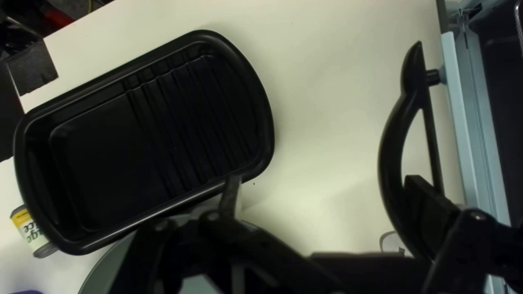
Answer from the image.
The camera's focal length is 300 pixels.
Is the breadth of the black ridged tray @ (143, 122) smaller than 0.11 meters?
no
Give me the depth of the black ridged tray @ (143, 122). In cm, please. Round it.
32 centimeters
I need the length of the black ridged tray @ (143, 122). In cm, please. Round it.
26 centimeters
